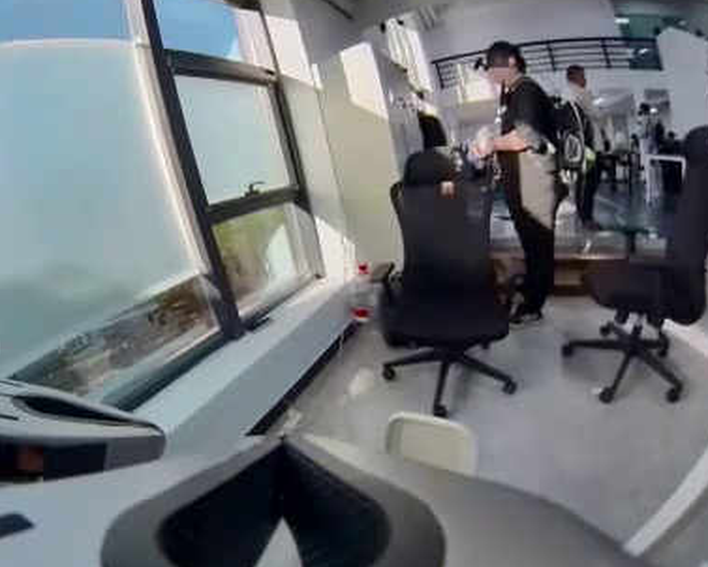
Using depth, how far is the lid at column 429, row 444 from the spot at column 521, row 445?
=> 79 cm
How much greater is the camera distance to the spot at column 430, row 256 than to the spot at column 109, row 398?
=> 62 cm
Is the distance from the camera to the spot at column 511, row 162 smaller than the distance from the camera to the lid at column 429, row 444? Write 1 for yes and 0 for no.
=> 0
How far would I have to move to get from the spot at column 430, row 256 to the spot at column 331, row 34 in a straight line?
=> 186 cm
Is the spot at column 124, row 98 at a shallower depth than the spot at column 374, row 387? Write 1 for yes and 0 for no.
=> 1
